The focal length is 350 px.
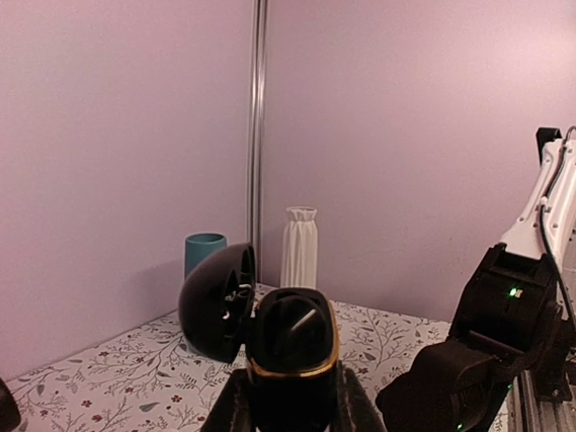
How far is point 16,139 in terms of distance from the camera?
0.410 meters

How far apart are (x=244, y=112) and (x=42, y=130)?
56.1 centimetres

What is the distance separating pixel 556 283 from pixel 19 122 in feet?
2.248

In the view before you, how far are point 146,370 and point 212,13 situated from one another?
0.794 m

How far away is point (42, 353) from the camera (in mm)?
469

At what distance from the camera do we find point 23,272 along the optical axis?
1.450 feet

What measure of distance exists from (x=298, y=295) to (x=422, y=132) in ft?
2.501

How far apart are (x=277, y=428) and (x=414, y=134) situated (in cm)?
78.0

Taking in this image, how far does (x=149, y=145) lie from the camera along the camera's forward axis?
651 mm

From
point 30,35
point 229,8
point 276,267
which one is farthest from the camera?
point 276,267

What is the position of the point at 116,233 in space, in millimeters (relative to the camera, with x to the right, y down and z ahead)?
(-328, 34, 608)

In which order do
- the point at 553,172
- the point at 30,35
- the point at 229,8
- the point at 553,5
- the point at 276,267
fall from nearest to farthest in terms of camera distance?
the point at 553,172
the point at 30,35
the point at 553,5
the point at 229,8
the point at 276,267

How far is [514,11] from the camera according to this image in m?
0.579

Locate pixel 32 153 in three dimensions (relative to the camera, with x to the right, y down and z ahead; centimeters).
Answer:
(-40.4, -9.7, 43.9)

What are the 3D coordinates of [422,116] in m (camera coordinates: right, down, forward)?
(0.312, -0.229, 0.737)

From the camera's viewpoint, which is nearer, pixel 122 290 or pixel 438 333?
pixel 122 290

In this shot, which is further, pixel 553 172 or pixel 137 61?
pixel 137 61

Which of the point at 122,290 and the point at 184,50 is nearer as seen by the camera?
the point at 122,290

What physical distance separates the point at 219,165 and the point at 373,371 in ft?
1.952

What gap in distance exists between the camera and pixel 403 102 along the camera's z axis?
75.4 centimetres

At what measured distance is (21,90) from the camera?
0.400 metres

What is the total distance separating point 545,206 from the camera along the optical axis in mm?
257

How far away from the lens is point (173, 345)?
2.000ft
